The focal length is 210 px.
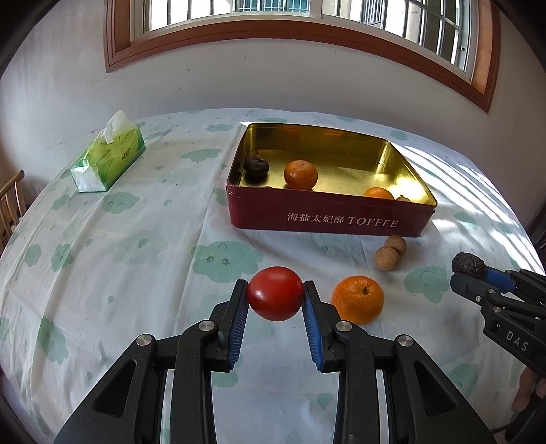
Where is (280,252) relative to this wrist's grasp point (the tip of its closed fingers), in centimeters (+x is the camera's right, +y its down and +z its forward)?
(0.6, -1.4, 6.7)

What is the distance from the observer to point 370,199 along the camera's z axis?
0.183 m

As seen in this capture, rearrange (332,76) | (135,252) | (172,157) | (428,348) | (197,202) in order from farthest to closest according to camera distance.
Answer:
(332,76), (172,157), (197,202), (135,252), (428,348)

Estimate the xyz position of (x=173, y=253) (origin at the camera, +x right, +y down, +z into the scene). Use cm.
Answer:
(-10.0, 2.2, 19.0)

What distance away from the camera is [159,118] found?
1.557ft

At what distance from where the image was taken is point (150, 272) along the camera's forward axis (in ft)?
0.569

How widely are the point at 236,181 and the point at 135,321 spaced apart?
0.184m

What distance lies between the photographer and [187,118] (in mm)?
452

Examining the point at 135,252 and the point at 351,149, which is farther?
the point at 351,149

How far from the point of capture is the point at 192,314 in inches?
5.97

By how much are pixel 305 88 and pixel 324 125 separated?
224 mm

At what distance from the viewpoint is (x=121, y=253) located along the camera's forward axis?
0.183 m

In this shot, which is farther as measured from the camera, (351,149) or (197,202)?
(351,149)

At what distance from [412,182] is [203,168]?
0.995 ft

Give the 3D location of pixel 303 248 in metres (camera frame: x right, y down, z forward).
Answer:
(0.028, 0.017, 0.202)

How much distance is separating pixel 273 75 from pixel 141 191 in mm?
534

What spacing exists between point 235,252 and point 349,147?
0.262 metres

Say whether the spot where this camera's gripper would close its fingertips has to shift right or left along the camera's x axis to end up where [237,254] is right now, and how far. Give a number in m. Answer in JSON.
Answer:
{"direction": "left", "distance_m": 0.034}

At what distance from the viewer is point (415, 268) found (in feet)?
0.621

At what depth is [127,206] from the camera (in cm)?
23.3

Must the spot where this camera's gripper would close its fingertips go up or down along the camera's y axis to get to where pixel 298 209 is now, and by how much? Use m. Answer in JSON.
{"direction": "up", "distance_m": 0.055}

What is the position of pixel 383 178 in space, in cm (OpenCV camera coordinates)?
(17.7, -8.6, 30.1)

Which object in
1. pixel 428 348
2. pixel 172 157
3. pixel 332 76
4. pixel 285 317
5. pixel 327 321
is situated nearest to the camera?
pixel 327 321

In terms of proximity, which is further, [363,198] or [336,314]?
[363,198]

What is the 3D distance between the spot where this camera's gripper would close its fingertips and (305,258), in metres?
0.071

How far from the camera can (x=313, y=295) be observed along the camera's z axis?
0.318 ft

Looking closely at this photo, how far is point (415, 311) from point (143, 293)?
0.834 ft
